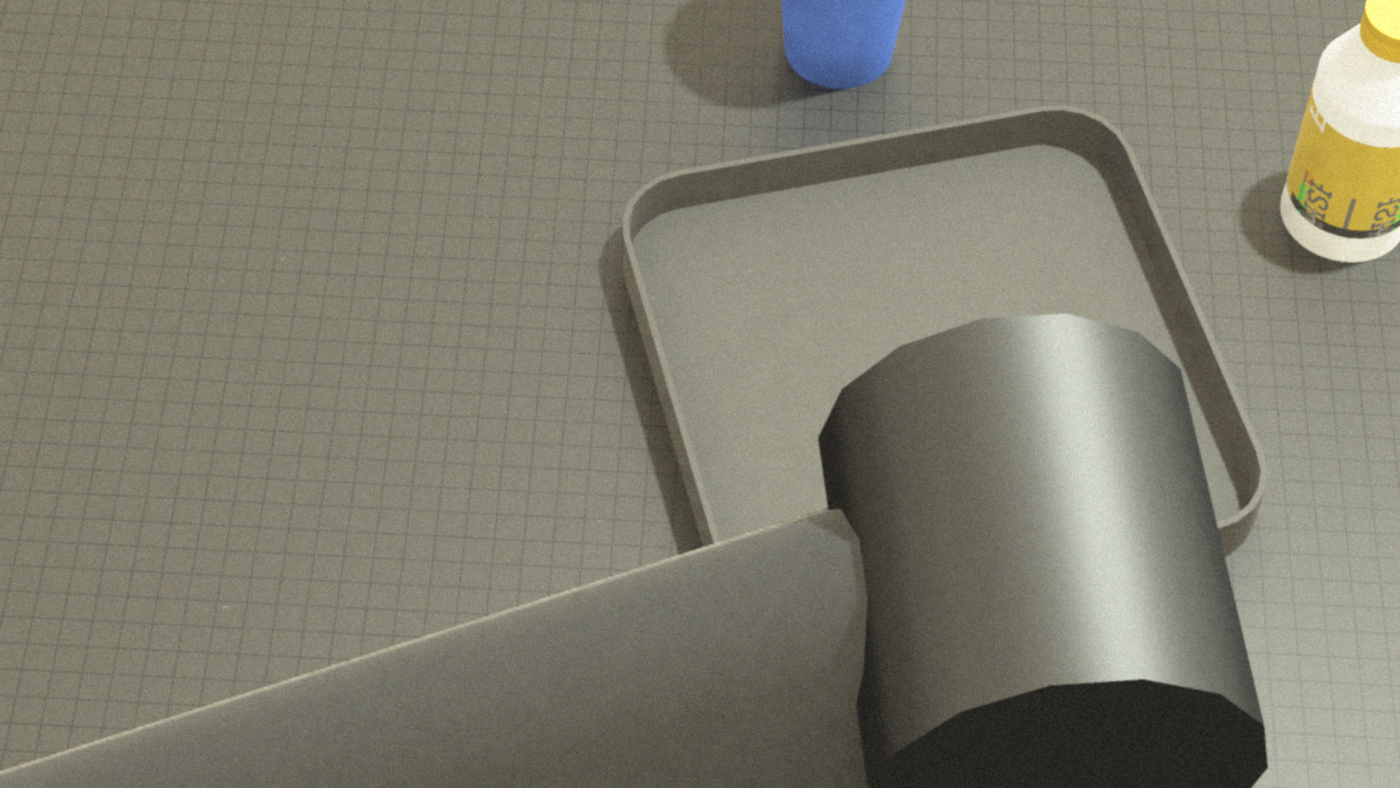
Query: How far into the scene is the surface at (x=57, y=670), counting from the camera? (in cm)
Result: 108.4
Query: What is the true 3D distance from the surface at (x=57, y=670) to the surface at (x=1263, y=704)? (in cm)
Result: 44.6
Query: How far back from the lens is the surface at (x=1099, y=760)? (in cm)
Result: 41.8
Query: Report the depth value at the surface at (x=805, y=736). (in cm)
Result: 43.3
